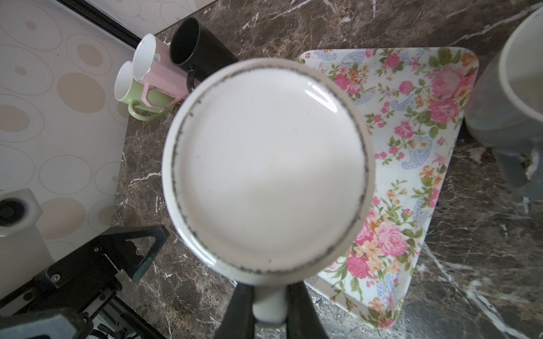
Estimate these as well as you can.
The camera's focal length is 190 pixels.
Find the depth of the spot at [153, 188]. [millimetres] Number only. 476
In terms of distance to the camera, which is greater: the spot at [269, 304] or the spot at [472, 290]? spot at [472, 290]
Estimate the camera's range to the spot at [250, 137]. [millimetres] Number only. 65
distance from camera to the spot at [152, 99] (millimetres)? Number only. 379
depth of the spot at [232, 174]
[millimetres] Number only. 66
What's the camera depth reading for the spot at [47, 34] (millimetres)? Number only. 494
